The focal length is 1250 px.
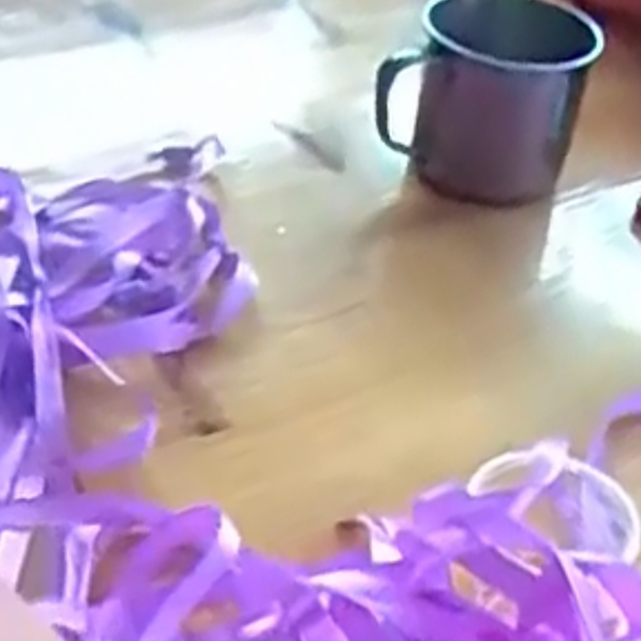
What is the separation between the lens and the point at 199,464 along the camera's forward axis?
1.473 ft

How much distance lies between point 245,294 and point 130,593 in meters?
0.154

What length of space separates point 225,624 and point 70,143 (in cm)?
48.0

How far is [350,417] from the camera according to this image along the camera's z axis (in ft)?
1.517

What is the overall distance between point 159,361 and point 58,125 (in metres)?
0.338

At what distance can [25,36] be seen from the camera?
71.0cm

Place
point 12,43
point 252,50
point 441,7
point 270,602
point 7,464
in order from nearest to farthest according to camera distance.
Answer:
point 270,602, point 7,464, point 441,7, point 12,43, point 252,50

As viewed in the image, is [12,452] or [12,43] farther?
[12,43]

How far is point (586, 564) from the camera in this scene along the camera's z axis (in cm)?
35.8

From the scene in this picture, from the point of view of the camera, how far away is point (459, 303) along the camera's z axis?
0.533 meters

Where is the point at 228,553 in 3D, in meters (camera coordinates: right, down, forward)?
(-0.027, 0.069, 0.372)

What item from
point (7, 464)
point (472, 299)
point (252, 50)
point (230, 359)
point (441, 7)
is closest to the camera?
point (7, 464)

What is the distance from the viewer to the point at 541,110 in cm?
58.8

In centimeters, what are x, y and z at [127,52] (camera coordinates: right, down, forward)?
(-11.5, -16.0, 73.7)

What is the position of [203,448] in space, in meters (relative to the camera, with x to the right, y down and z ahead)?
(-0.042, 0.046, 0.454)

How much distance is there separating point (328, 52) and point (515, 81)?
242mm

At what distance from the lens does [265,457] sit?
450 millimetres

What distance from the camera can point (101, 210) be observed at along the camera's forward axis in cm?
54.4

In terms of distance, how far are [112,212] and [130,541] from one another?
18.4 cm

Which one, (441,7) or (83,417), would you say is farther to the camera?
(441,7)

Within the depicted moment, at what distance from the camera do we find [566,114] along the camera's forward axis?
596mm

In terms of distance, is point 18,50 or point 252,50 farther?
point 252,50

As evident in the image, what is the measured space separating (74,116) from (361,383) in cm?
37.2
